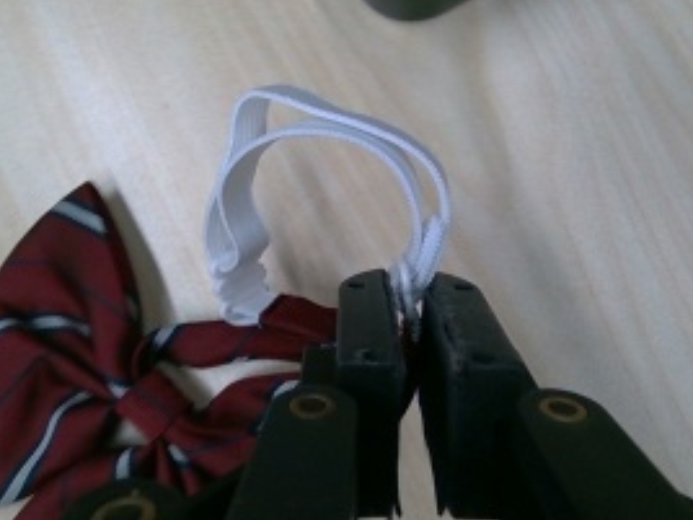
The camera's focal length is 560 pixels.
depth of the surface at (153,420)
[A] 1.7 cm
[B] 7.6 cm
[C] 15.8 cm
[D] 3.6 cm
[C] 15.8 cm
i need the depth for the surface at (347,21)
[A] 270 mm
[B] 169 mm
[B] 169 mm
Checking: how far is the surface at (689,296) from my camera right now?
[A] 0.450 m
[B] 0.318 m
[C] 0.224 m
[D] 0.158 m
[D] 0.158 m
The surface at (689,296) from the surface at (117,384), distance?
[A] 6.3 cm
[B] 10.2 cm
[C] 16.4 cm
[C] 16.4 cm
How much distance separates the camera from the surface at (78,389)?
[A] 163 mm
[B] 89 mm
[A] 163 mm
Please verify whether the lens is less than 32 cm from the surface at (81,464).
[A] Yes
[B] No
[A] Yes
